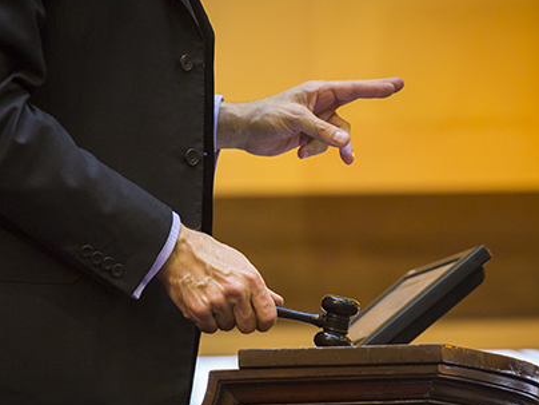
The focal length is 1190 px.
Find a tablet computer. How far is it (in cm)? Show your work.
Location: (419, 300)
Opposite edges: (352, 342), (490, 253)
Apparent size = √((490 - 352)² + (342 - 253)²) = 164 px
Physical size ≈ 18.2 cm
Distance = focal length · physical size / apparent size = 1190 · 18.2 / 164 = 132.1 cm
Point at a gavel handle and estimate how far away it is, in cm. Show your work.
Location: (300, 316)
Opposite edges: (278, 310), (323, 322)
Apparent size = √((323 - 278)² + (322 - 310)²) = 47 px
Physical size ≈ 5.1 cm
Distance = focal length · physical size / apparent size = 1190 · 5.1 / 47 = 129.1 cm
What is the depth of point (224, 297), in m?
1.221
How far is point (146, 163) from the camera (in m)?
1.312
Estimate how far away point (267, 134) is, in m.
1.553
